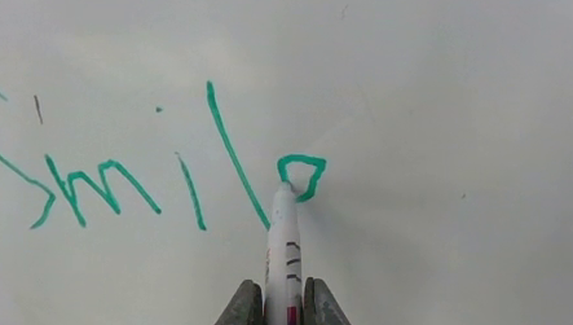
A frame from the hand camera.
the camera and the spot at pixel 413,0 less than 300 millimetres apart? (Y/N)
Y
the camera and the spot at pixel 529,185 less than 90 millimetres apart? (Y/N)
N
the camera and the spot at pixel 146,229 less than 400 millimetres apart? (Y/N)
Y
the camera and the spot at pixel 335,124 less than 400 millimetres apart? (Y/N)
Y
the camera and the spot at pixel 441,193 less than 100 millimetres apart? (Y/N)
N
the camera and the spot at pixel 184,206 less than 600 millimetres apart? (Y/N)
Y
